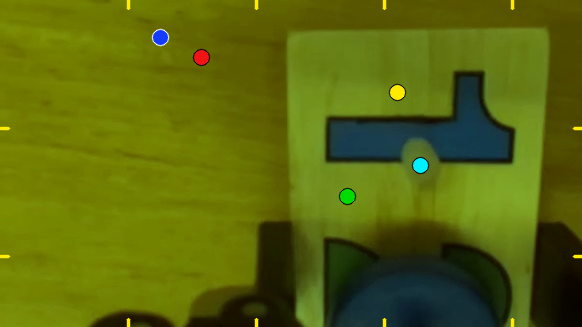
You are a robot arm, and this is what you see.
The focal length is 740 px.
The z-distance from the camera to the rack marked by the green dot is 15.1 cm.
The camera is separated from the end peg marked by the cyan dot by 14.8 cm.
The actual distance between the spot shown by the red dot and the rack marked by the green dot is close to 4.7 cm.
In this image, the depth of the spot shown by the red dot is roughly 16.7 cm.
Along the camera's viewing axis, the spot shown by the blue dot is 16.7 cm out.
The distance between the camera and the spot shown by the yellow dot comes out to 14.7 cm.
